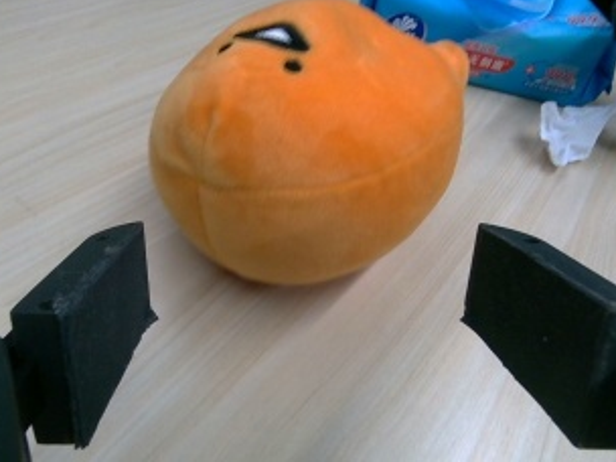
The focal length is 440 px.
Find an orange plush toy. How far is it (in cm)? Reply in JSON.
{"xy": [309, 116], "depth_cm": 13.5}
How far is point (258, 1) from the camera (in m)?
0.453
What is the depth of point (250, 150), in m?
0.135
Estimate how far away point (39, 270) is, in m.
0.196
